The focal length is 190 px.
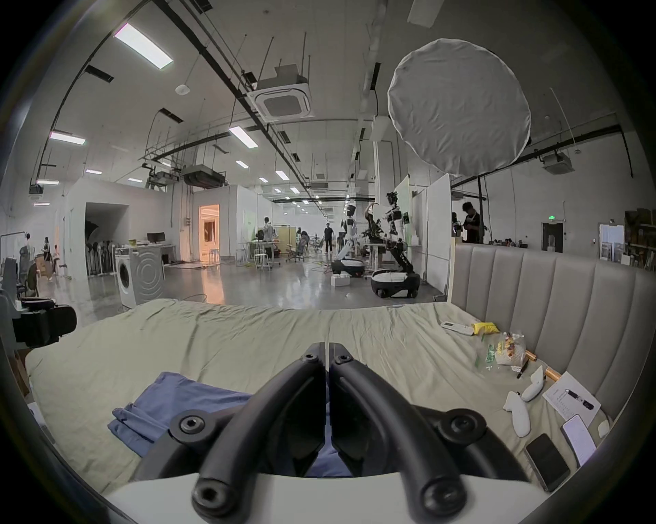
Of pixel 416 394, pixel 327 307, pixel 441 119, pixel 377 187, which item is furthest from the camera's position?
pixel 377 187

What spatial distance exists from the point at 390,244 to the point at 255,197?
6.701 m

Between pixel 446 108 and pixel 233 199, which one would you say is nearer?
pixel 446 108

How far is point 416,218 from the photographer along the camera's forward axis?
3.779 meters

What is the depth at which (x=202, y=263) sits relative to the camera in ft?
18.908

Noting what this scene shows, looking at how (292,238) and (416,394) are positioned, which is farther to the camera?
(292,238)

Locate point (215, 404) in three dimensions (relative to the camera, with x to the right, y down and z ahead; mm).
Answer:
(-264, 335, 324)

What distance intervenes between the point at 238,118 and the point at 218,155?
9.384ft

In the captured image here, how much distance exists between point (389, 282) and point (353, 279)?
4.726 feet

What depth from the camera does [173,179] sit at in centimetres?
539.9

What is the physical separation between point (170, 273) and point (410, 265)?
20.618 ft

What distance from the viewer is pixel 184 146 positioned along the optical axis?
394.7cm

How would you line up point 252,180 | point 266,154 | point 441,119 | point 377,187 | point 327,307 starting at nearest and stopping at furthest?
1. point 441,119
2. point 327,307
3. point 377,187
4. point 266,154
5. point 252,180

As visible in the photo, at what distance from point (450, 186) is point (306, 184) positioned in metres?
6.299

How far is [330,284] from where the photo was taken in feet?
11.763

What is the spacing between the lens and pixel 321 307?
8.144ft

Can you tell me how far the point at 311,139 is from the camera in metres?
6.193

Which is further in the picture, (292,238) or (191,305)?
(292,238)

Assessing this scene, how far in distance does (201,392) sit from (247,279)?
157.36 inches

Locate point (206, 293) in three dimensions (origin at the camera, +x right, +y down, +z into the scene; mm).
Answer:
(-2178, 555, 3010)

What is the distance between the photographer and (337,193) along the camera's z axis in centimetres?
750.3

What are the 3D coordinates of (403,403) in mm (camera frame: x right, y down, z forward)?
(26, 50, 53)

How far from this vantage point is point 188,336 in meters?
0.612
